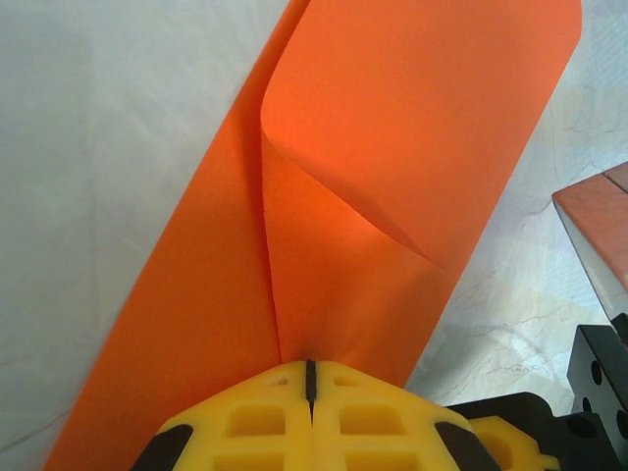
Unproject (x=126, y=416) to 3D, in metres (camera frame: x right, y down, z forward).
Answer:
(-0.032, 0.032, 0.067)

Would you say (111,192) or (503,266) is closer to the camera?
(111,192)

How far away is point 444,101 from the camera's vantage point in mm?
101

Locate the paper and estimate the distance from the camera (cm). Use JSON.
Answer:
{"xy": [392, 128], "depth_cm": 9.1}

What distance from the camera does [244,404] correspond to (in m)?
0.071

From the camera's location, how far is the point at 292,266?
0.082 metres

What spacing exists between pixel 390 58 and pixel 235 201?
0.157 feet

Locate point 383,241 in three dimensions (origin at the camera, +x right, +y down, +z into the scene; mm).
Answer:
(19, 1, 98)

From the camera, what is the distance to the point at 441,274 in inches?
4.85

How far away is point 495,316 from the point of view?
162mm

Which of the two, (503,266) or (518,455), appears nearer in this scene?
(518,455)

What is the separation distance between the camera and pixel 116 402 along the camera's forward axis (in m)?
0.065

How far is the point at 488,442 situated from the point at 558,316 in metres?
0.160

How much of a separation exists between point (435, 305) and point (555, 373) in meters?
0.196

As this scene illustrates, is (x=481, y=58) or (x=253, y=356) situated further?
(x=481, y=58)

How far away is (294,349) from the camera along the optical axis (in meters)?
0.089

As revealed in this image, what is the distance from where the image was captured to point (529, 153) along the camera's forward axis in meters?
0.142

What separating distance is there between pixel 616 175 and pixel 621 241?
0.060ft
